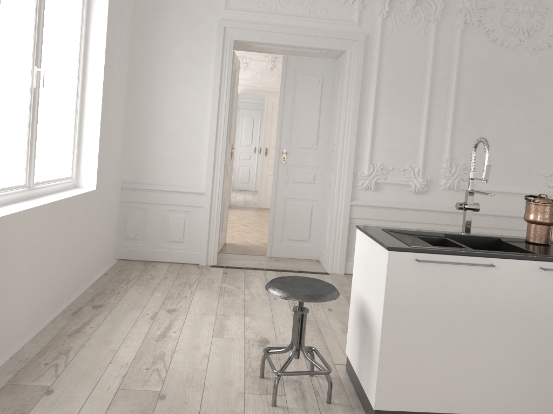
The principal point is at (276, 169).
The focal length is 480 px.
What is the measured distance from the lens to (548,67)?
5.27 m

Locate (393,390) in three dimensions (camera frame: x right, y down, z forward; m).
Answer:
(0.56, 1.05, 2.27)

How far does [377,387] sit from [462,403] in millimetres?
425

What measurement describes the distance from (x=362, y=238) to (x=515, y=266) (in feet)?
2.57

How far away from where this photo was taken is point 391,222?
522cm

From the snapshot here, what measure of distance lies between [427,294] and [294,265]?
10.6 feet

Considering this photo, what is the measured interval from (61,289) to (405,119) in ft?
12.2

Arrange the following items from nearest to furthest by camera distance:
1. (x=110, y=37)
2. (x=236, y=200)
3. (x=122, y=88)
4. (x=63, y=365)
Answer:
1. (x=63, y=365)
2. (x=110, y=37)
3. (x=122, y=88)
4. (x=236, y=200)

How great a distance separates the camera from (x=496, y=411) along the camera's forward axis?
2.30 meters

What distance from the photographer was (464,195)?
528 centimetres

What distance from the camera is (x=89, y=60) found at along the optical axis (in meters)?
4.08

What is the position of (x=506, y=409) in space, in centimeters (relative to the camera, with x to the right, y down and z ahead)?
(111, 117, 231)

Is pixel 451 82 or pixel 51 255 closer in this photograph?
pixel 51 255

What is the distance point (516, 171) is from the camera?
5.30 meters

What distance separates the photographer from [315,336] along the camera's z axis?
11.1 feet

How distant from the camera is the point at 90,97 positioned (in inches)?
161

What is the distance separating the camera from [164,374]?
2643 mm

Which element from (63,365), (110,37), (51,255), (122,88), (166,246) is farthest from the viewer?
(166,246)

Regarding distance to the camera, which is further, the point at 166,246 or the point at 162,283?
the point at 166,246

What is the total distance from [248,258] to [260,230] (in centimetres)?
191

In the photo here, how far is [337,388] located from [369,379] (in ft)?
1.16

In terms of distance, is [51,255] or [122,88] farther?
[122,88]

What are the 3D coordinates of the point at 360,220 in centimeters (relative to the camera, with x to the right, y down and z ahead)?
(91, 57, 520)
